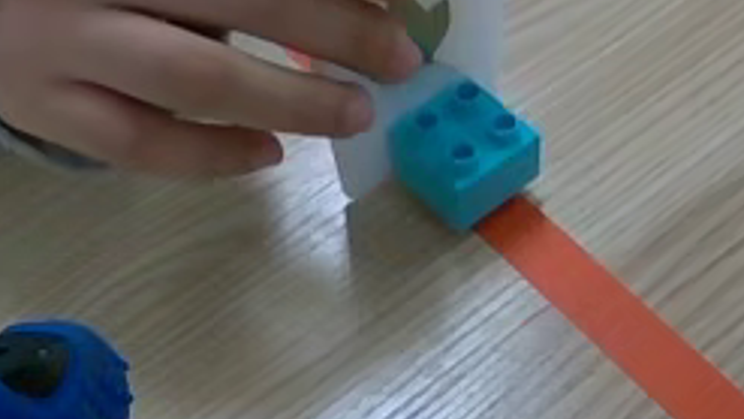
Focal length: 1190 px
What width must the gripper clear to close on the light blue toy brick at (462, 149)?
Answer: Roughly 38 millimeters
